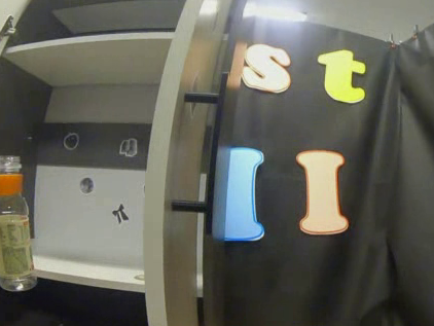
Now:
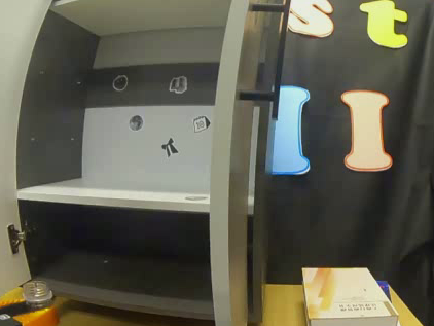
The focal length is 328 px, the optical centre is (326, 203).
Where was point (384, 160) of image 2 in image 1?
[340, 223]
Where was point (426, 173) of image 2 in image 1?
[382, 233]
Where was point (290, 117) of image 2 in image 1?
[243, 181]
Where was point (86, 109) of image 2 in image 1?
[38, 166]
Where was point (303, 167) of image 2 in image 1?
[258, 233]
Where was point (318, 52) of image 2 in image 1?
[273, 110]
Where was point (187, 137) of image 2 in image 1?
[137, 203]
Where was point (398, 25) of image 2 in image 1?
[356, 77]
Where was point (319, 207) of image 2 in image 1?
[274, 273]
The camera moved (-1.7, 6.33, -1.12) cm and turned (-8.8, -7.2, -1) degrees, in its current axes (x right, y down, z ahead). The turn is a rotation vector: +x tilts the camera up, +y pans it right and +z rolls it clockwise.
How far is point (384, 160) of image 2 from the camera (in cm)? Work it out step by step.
Match in image 1: (340, 223)
Lens distortion: too large to triangulate
Estimated depth ≈ 103.7 cm
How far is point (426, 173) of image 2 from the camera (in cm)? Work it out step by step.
Match in image 1: (382, 233)
Lens distortion: too large to triangulate
Estimated depth ≈ 107.7 cm
